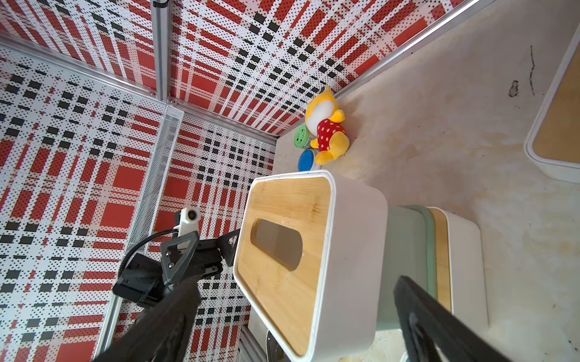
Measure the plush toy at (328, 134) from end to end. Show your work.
Real size ≈ 16.4 cm
Endpoints: (319, 94), (334, 159)
Size in pixels = √((334 - 319)² + (159 - 94)²) = 67 px
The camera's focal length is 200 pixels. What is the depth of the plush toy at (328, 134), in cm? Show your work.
Depth = focal length · real size / size in pixels = 200 · 16.4 / 67 = 49.0 cm
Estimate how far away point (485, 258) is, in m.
0.251
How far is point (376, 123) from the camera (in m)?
0.448
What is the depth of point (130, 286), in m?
0.383
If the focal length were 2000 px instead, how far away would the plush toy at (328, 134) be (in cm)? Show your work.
Depth = focal length · real size / size in pixels = 2000 · 16.4 / 67 = 489.6 cm
